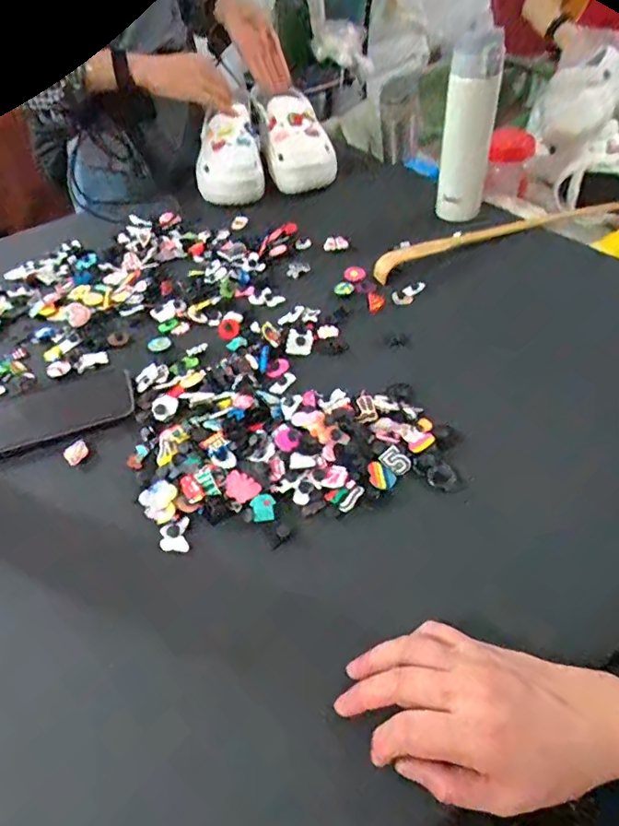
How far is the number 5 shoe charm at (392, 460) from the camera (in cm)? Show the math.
Edges: (384, 450), (407, 473)
True size ~ 2.9 cm
Size in the image = sqrt((407 - 384)**2 + (473 - 450)**2) = 33 px
Focal length ~ 510 px
Depth = focal length * true size / size in the image = 510 * 2.9 / 33 = 44.8 cm
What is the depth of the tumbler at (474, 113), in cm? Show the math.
Edges: (481, 30), (454, 223)
True size ~ 26.8 cm
Size in the image = sqrt((481 - 454)**2 + (223 - 30)**2) = 195 px
Depth = focal length * true size / size in the image = 510 * 26.8 / 195 = 70.1 cm
